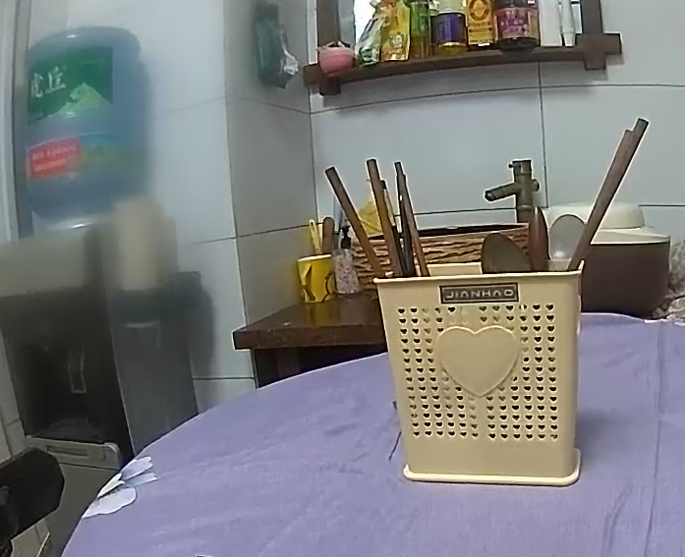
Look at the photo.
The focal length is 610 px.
real distance the point at [666, 398] to the point at [503, 96] = 103 centimetres
real distance the point at [328, 151] to the point at [317, 197] = 12 centimetres
real distance the point at [308, 38] to the point at [162, 107] = 47 centimetres
